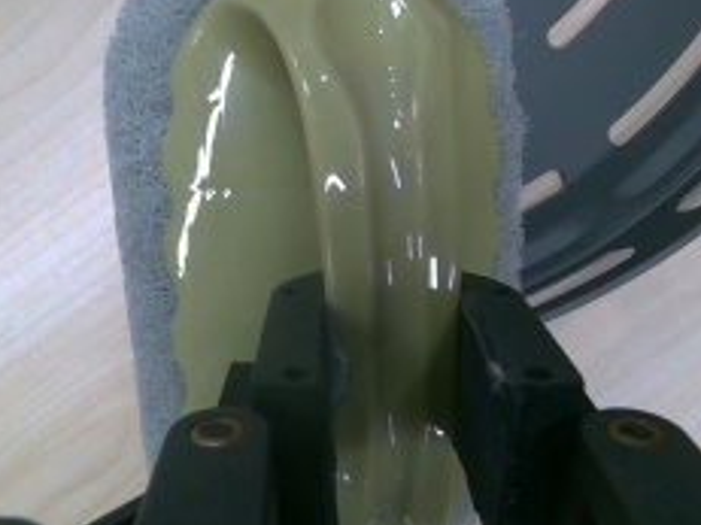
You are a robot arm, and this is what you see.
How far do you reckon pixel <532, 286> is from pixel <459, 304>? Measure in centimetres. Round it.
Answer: 15 centimetres
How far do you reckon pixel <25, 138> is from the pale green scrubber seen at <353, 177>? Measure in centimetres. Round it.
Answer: 17 centimetres
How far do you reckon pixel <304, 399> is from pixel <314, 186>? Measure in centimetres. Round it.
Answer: 4 centimetres
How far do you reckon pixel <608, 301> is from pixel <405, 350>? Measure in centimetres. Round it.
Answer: 18 centimetres
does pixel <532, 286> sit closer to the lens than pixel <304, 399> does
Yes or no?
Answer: No
